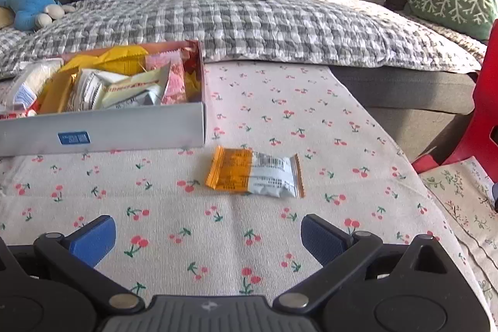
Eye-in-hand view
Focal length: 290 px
In this photo, which edge of the blue plush toy faces toward the pink packet at (175,94): right or left? right
To bring the blue plush toy horizontally closer to the orange-and-white packet at (239,171), is moving it leftward in the image the wrong way? yes
Reading the picture upward from its lower edge, which comes last, the pink packet at (175,94) or the blue plush toy? the blue plush toy
Which of the pink packet at (175,94) or the orange-and-white packet at (239,171) leaves more empty space between itself and the top of the image? the orange-and-white packet
